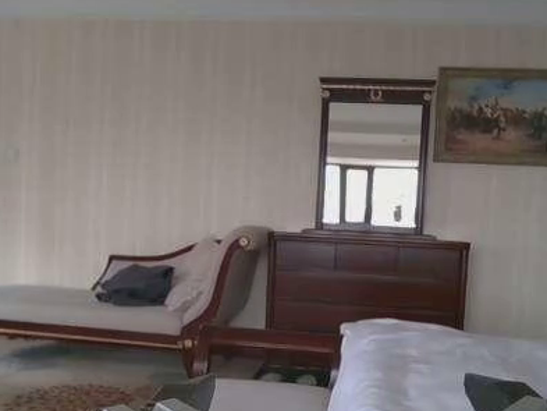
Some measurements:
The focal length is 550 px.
Prompt: Please report the distance between the lens and pixel (352, 137).
Response: 3.64 m

Prompt: Depth check: is pixel (245, 91) in front of pixel (405, 301) from the camera's point of view? (Y/N)
Response: N

Prompt: Tell me the distance from the viewpoint to pixel (298, 39).
Response: 3.78 m

